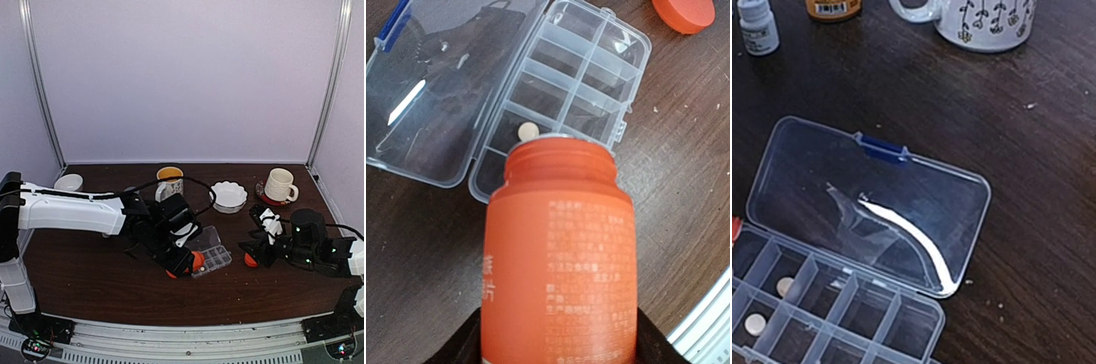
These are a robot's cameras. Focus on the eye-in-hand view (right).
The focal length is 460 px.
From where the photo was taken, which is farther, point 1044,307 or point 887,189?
point 887,189

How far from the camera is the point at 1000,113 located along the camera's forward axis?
1.066 ft

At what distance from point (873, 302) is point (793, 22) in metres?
0.293

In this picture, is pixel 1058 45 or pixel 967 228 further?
pixel 1058 45

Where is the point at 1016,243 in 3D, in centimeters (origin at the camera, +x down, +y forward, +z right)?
(3.5, 25.7, 5.9)

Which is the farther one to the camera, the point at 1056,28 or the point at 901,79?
the point at 1056,28

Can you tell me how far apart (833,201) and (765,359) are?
106 mm

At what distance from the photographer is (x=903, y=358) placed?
8.18 inches

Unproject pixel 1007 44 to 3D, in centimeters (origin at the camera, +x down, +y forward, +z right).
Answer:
(-11.4, 36.1, 7.7)

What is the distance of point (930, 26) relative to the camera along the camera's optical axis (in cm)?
39.7

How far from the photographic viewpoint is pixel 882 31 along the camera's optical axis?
392mm

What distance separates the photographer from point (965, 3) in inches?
13.10

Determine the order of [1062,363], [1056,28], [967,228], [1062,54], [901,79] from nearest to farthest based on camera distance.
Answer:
[1062,363] → [967,228] → [901,79] → [1062,54] → [1056,28]

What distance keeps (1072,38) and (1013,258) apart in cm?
24.1

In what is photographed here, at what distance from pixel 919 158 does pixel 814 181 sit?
0.226 ft

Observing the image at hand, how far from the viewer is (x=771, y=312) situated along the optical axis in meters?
0.226

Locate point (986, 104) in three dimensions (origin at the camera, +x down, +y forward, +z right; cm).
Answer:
(-5.7, 33.1, 5.3)

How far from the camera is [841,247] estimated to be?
25.6 centimetres

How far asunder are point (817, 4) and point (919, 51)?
10.7 centimetres

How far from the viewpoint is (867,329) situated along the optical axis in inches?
8.75

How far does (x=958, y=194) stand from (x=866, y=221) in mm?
57

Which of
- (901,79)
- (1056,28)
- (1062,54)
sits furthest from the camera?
(1056,28)

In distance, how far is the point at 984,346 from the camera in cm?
22.0
